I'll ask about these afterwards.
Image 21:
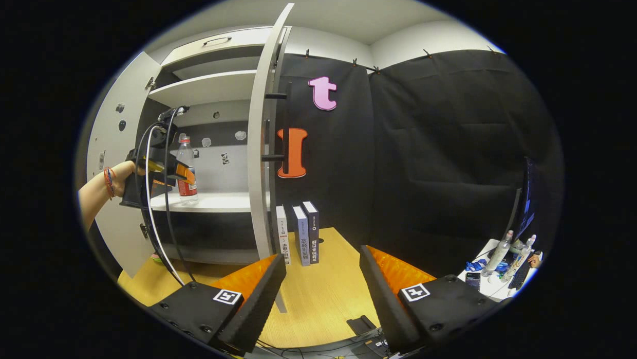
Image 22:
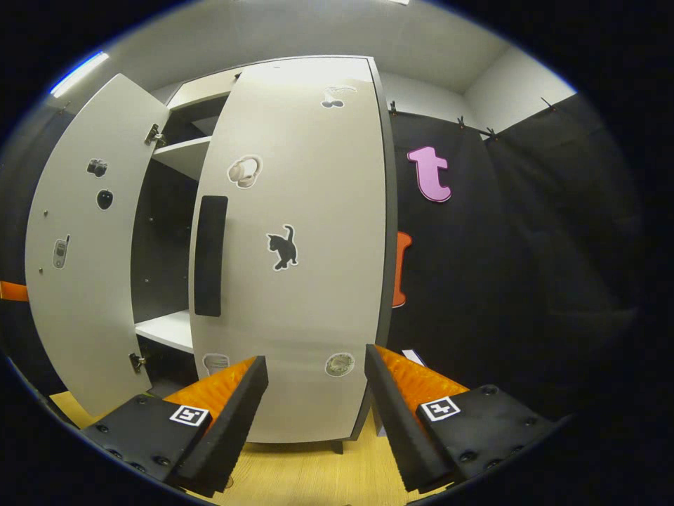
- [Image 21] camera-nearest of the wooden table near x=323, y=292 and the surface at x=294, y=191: The wooden table near x=323, y=292
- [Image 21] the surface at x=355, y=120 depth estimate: 1008 millimetres
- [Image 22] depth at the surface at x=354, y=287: 317 millimetres
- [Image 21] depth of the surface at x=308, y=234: 612 millimetres
